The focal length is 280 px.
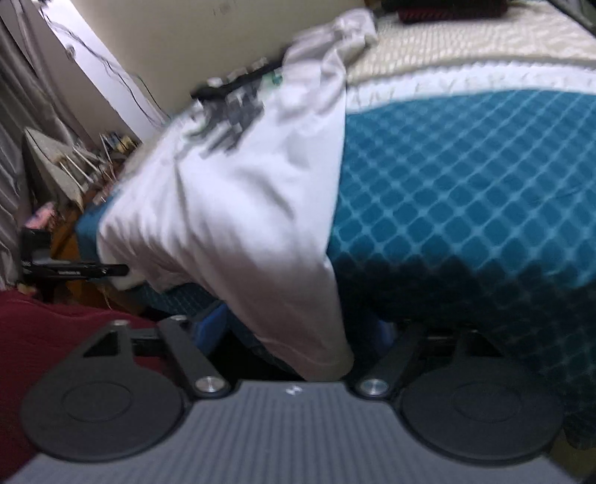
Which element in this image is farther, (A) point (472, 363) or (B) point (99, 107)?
(B) point (99, 107)

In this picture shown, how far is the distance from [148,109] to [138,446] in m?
1.106

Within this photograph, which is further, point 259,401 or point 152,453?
point 259,401

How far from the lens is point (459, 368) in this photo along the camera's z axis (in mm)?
63

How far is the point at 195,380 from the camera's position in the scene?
0.205 feet

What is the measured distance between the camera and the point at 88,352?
0.066m

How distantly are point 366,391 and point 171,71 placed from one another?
921 mm

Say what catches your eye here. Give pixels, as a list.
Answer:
- cluttered side table [93, 156]

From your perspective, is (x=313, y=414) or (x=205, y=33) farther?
(x=205, y=33)

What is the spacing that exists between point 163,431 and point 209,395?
1.7cm

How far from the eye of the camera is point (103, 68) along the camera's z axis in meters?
0.656

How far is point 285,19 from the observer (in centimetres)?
42.9

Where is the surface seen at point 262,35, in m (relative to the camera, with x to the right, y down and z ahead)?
(-0.093, -0.500, 0.477)

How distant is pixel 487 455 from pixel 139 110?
1.196 meters

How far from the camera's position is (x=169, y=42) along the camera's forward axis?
0.540 meters

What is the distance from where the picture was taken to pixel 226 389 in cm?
6.1

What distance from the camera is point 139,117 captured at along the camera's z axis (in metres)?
0.833

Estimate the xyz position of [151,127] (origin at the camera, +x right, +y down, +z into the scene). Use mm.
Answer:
(-593, -499, 876)
